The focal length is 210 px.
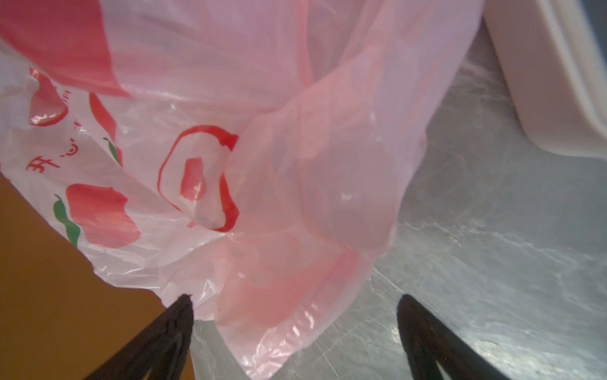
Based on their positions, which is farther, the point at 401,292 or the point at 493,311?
the point at 401,292

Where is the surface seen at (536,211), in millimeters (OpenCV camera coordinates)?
(118, 11, 104)

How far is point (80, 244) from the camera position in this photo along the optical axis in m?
0.147

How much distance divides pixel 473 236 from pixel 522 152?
0.149ft

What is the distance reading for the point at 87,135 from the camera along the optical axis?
131mm

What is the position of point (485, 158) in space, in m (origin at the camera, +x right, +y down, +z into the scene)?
(0.100, -0.014, 0.112)

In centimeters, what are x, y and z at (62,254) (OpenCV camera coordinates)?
(-31.6, 8.6, 28.8)

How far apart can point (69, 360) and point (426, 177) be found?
0.467 m

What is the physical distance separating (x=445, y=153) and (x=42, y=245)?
0.451m

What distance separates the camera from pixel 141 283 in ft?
0.528

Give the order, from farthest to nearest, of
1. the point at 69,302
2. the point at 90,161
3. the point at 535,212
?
the point at 69,302 → the point at 90,161 → the point at 535,212

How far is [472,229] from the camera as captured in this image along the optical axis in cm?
11.9

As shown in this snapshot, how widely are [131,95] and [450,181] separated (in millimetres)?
157

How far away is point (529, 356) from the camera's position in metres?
0.112

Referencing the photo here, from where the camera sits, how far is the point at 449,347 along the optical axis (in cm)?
6.9

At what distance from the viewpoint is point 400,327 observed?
0.090 meters

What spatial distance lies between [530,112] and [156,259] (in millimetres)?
222

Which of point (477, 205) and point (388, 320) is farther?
point (388, 320)

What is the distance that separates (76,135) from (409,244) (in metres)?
0.219

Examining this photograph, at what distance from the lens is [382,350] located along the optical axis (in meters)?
0.157

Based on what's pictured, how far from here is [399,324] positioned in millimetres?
91

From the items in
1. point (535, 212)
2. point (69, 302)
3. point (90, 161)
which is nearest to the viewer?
point (535, 212)
